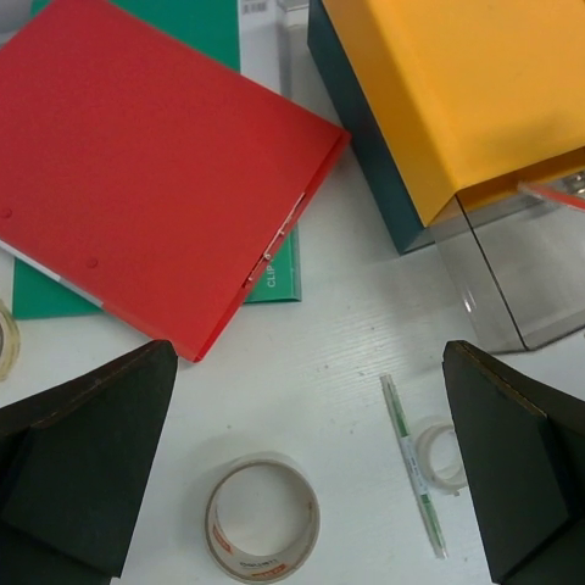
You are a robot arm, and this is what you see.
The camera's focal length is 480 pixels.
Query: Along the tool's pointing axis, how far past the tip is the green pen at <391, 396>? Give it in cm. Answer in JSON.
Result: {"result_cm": 11.1}
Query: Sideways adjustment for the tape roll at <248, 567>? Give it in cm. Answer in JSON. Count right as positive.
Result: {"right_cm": -5.2}
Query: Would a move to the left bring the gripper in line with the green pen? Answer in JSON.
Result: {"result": false}
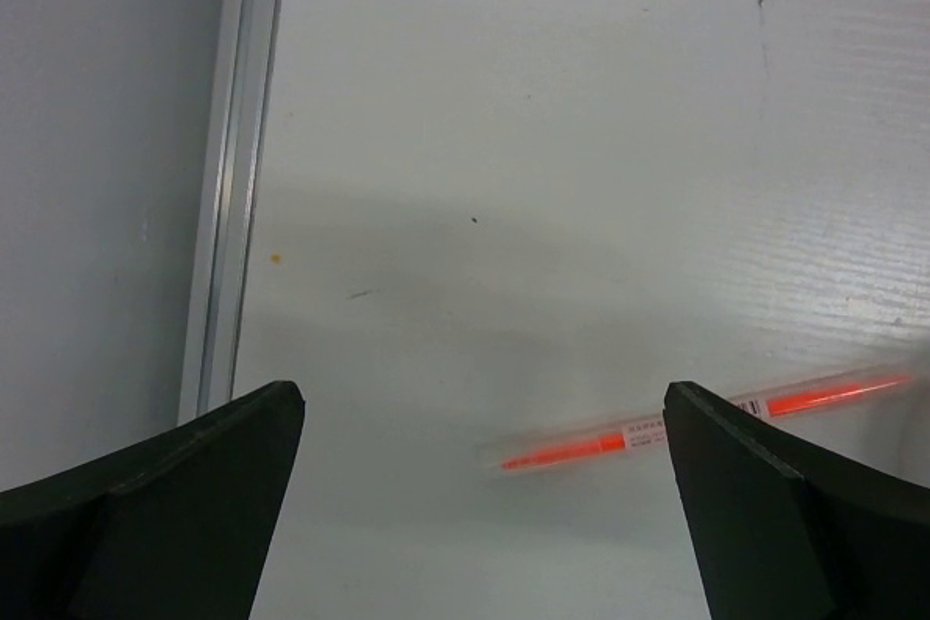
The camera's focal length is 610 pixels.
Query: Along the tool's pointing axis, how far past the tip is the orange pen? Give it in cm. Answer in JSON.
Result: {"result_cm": 2.8}
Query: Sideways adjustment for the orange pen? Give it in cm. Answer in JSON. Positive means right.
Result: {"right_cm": 10.9}
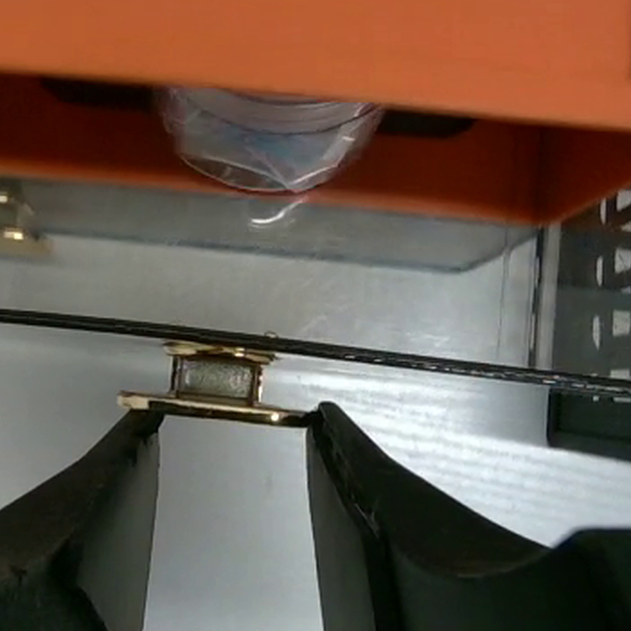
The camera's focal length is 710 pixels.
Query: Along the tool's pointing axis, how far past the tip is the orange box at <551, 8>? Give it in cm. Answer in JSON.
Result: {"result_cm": 3.5}
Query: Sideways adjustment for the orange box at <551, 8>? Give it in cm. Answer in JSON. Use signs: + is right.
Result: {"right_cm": 5.5}
